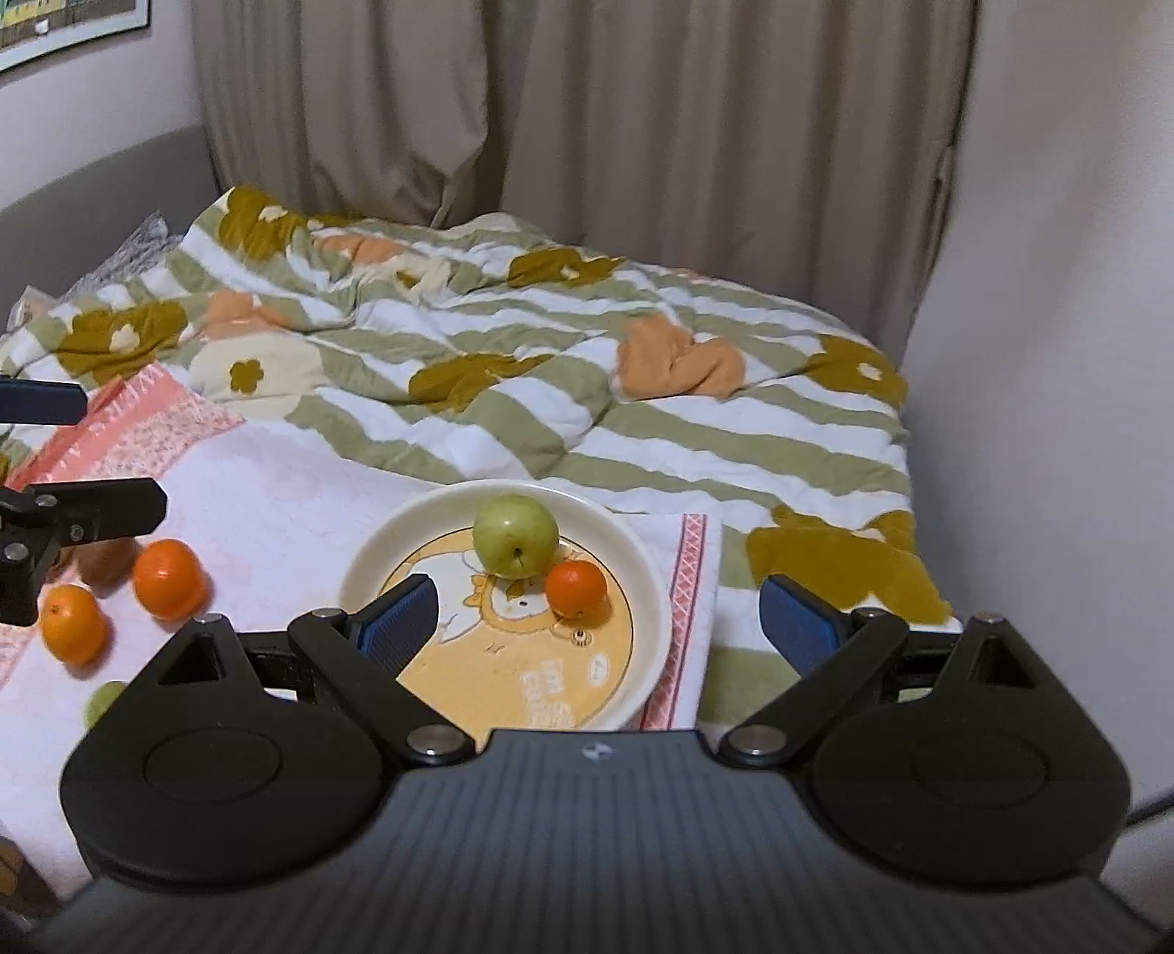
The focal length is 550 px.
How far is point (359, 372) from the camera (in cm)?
81.5
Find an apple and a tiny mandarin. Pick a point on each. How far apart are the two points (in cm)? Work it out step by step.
Apple: pixel (515, 531), depth: about 32.6 cm
Tiny mandarin: pixel (169, 577), depth: about 27.5 cm
Difference in the image plane: about 23.6 cm
Depth difference = 32.6 - 27.5 = 5.1 cm
Distance = sqrt(difference in the image plane^2 + depth difference^2) = sqrt(23.6^2 + 5.1^2) = 24.1 cm
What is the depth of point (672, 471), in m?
0.735
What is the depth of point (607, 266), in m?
1.190
